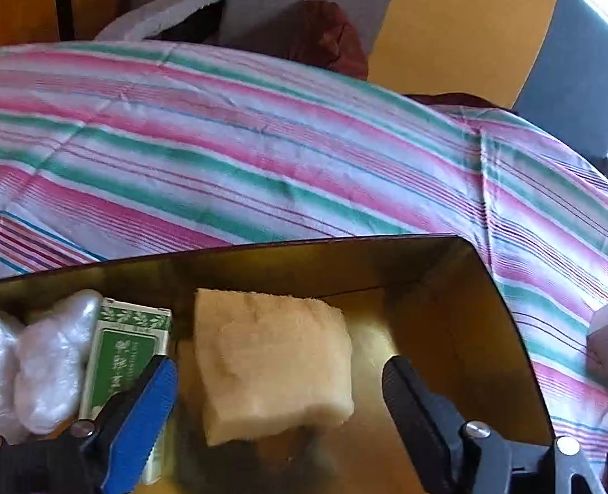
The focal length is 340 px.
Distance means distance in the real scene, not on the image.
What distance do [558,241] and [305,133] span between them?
0.269 meters

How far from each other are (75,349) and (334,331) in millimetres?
108

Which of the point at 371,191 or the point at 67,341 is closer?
the point at 67,341

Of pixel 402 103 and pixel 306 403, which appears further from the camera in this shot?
pixel 402 103

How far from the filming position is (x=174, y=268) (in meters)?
0.133

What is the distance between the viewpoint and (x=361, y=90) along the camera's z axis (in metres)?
0.326

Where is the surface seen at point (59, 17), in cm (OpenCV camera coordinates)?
(-61.6, -61.5, 57.4)

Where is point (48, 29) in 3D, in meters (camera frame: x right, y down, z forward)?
(-0.635, -0.575, 0.567)

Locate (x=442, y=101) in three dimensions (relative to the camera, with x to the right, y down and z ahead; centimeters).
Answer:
(18.3, -18.9, 39.6)

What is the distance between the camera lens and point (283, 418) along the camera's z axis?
120 millimetres

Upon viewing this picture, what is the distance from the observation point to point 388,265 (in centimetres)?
17.9

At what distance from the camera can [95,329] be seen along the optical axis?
11.7 centimetres

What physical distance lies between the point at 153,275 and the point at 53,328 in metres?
0.048

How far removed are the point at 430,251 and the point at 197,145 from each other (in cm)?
17.2

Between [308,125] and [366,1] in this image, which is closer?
[308,125]

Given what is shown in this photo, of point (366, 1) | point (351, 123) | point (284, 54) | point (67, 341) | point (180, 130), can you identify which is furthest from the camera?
point (284, 54)

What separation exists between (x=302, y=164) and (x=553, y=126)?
792 mm

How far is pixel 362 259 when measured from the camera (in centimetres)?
16.7

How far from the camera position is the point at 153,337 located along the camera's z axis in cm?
12.3

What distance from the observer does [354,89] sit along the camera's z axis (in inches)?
12.77

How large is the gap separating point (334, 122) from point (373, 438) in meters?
0.242

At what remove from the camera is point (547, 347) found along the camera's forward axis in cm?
20.7

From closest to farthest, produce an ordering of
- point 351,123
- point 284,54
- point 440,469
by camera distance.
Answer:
point 440,469 → point 351,123 → point 284,54
